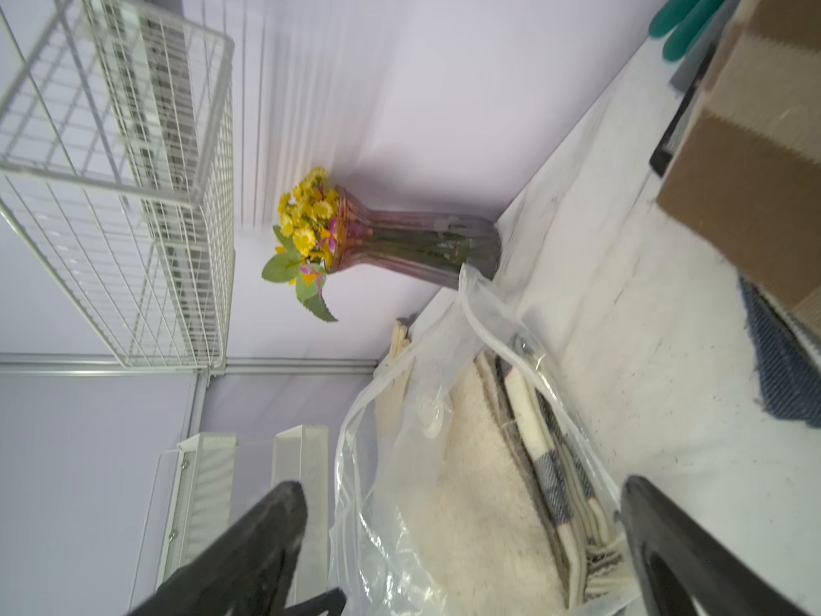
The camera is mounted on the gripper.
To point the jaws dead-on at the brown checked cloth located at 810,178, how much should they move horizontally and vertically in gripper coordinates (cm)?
Right by 15.3 cm, up by 6.6 cm.
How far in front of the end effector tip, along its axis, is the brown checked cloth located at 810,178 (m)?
Roughly 0.096 m.
